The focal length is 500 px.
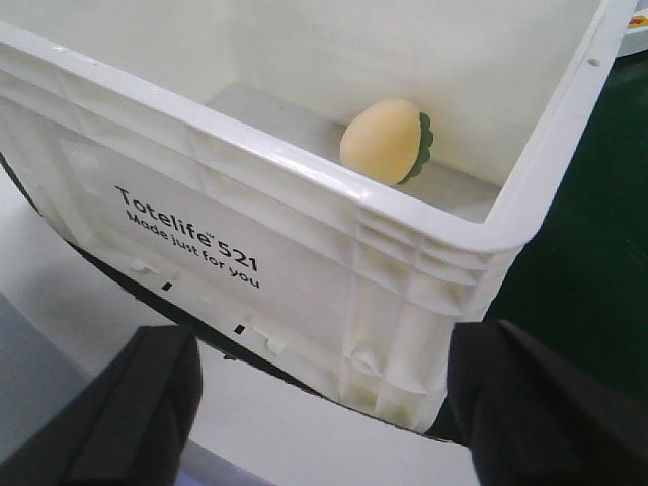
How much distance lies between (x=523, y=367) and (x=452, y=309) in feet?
0.418

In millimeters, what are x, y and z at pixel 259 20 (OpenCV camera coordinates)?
(-64, -206, 500)

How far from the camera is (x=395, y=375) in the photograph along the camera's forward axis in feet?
0.953

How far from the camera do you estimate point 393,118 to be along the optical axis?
1.424 feet

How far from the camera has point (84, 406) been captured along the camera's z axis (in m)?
0.080

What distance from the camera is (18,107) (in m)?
0.306

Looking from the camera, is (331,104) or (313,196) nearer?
(313,196)

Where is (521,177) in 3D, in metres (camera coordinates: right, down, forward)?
(0.083, -0.021, 0.210)

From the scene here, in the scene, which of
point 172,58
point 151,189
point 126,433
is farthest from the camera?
point 172,58

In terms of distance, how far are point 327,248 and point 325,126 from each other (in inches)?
12.02

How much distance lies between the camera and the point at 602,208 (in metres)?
0.458

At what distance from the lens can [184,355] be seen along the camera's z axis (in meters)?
0.097

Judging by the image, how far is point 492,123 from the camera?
427 mm

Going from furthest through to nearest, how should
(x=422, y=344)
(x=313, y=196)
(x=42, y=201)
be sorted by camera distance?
(x=42, y=201)
(x=422, y=344)
(x=313, y=196)

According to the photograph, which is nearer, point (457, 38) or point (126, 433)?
point (126, 433)

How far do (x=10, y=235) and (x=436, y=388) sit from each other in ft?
1.112

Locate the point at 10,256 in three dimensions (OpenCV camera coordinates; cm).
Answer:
(-23.7, 2.2, 38.2)

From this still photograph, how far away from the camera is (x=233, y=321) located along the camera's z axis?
0.406 m

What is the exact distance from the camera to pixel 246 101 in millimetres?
542

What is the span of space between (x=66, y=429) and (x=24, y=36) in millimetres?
231

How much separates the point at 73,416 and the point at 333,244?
0.533 ft

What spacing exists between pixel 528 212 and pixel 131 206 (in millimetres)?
254

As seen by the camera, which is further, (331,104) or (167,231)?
(331,104)
